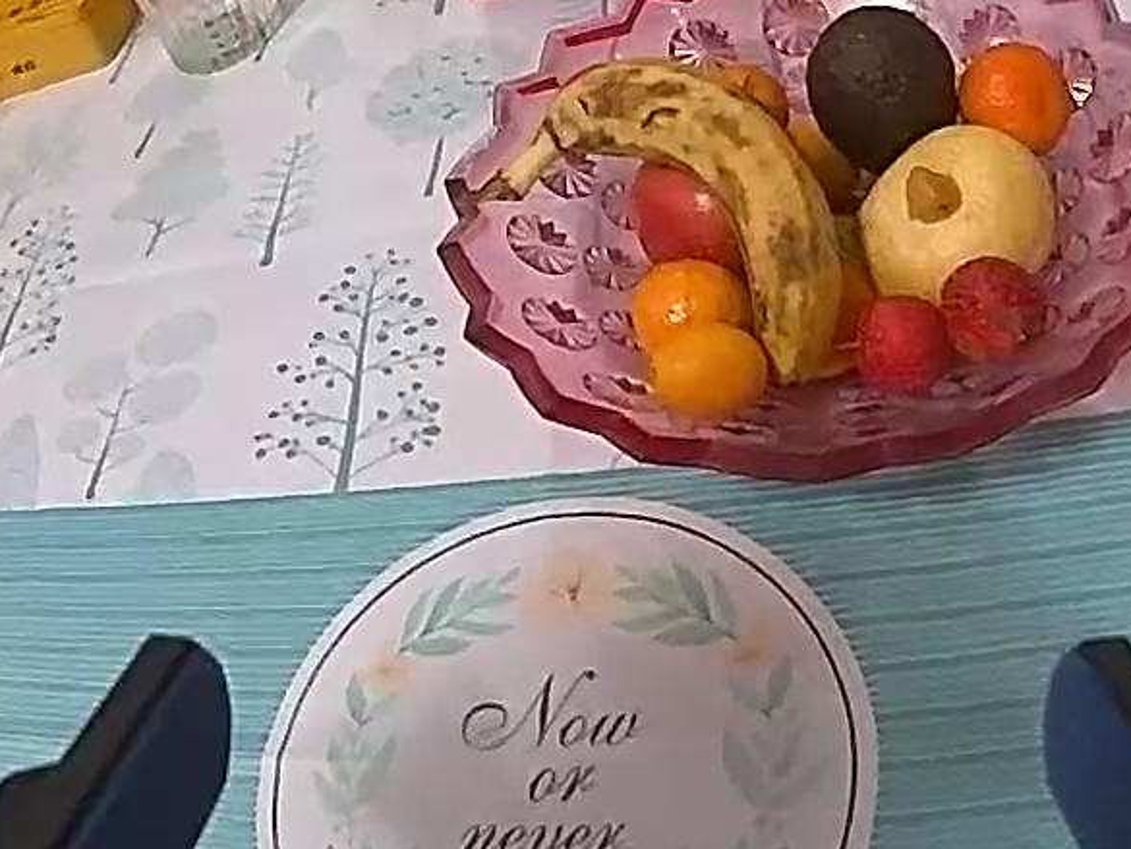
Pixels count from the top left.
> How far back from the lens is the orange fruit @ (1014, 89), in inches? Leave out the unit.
16.3
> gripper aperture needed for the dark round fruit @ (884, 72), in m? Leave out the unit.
0.056
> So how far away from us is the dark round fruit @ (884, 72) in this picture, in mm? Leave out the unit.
415
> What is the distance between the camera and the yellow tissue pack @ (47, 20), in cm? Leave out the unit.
70.4
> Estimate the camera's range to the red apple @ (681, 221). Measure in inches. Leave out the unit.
16.8
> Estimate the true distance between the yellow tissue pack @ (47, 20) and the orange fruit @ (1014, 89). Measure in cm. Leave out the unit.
61.9
